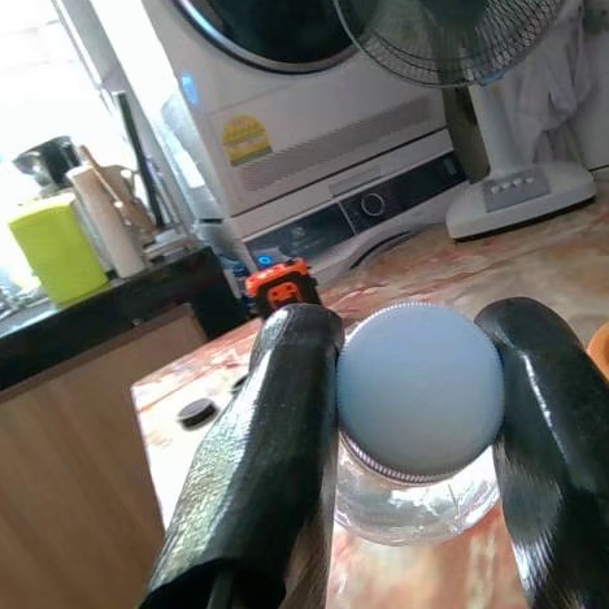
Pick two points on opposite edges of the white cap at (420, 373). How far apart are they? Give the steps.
True span ≈ 2.8 cm
Opposite edges: (420, 304), (420, 474)
Span in pixels = 474 − 304 = 170 px
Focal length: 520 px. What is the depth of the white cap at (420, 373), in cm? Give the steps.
Depth = focal length × true span / span in pixels = 520 × 2.8 / 170 = 8.6 cm
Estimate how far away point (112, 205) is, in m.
1.09
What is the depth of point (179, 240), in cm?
118.1
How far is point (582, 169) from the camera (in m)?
0.82
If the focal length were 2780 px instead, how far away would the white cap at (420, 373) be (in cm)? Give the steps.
Depth = focal length × true span / span in pixels = 2780 × 2.8 / 170 = 45.8 cm
